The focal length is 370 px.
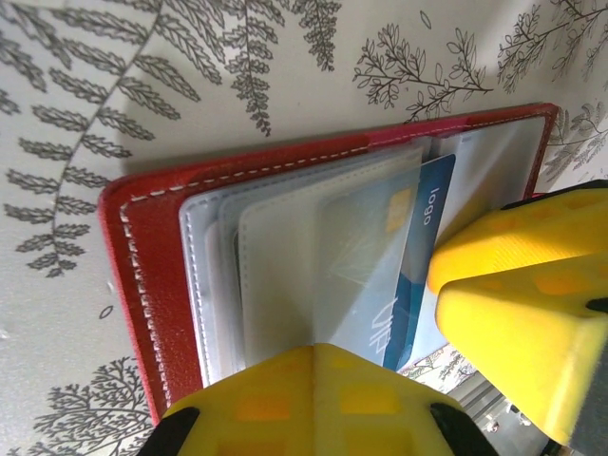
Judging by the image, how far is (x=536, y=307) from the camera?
82 millimetres

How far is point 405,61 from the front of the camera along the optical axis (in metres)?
0.090

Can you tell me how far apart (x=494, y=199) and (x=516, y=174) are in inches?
0.58

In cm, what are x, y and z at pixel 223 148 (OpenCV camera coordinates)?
(-1.6, -1.5, 7.1)

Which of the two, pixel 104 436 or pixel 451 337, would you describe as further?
pixel 451 337

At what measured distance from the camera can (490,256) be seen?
0.391ft

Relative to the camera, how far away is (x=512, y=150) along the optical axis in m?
0.131

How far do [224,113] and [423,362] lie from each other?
15.6 cm

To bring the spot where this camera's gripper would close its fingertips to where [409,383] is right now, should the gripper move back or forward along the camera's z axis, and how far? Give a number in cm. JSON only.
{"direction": "back", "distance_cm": 2.4}

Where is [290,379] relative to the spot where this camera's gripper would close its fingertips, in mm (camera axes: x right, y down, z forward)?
(-5, -5, -21)

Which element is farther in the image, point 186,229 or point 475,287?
point 475,287

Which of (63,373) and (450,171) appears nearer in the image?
(63,373)

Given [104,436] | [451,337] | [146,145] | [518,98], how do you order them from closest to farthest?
[146,145]
[104,436]
[451,337]
[518,98]

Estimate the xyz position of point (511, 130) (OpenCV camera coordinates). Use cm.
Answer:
(6.9, -3.3, 12.3)

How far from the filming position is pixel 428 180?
0.103 metres

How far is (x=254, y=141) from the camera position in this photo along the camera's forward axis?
0.245 ft

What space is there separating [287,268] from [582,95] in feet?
0.531

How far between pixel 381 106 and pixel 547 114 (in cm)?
8.9

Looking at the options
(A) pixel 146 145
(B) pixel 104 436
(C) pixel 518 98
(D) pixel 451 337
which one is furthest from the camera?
(C) pixel 518 98

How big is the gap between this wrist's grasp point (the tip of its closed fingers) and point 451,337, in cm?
4.1

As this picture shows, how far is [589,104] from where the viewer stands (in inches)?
6.65

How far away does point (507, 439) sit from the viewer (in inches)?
16.42

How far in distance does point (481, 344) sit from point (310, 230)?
0.056 meters

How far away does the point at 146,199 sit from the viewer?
63mm

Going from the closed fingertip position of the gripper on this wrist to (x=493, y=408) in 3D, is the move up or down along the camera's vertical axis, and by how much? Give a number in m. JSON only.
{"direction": "down", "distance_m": 0.120}

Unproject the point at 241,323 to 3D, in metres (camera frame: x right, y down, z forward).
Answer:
(-0.014, 0.021, 0.082)
